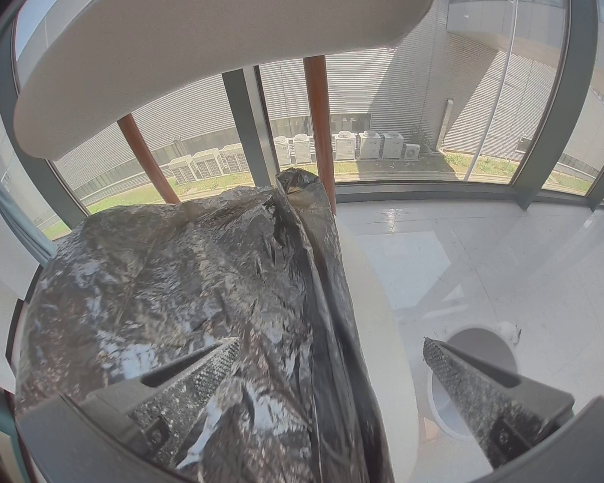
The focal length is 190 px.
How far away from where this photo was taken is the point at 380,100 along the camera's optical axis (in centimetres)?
50.5

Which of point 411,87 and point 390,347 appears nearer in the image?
point 390,347

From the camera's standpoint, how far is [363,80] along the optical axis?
465mm

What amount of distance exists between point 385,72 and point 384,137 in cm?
22.2

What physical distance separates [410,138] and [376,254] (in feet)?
1.465

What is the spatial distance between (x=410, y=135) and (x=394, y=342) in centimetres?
71.4

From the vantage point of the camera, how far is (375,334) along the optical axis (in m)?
0.154

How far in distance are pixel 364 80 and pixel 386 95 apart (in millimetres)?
86

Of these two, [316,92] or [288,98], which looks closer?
[316,92]

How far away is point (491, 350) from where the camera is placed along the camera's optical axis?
24.2 cm

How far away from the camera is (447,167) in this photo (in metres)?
0.660

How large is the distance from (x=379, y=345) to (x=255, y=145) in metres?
0.596

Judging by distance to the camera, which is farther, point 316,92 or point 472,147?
point 472,147

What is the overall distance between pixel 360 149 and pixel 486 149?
586mm

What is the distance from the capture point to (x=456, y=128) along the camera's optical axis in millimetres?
531

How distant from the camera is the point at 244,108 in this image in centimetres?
47.0

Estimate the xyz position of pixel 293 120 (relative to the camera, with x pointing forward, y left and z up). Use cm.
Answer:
(57.9, 3.4, 39.6)

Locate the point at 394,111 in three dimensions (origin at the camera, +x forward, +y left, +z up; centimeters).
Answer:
(52.6, -29.5, 43.5)

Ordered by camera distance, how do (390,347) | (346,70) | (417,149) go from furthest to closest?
(417,149), (346,70), (390,347)

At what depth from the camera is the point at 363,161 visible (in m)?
0.687

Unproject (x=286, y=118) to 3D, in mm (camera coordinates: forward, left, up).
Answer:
(576, 57, 399)

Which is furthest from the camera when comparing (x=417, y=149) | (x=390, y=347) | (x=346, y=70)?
(x=417, y=149)

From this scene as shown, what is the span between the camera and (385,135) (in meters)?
0.596
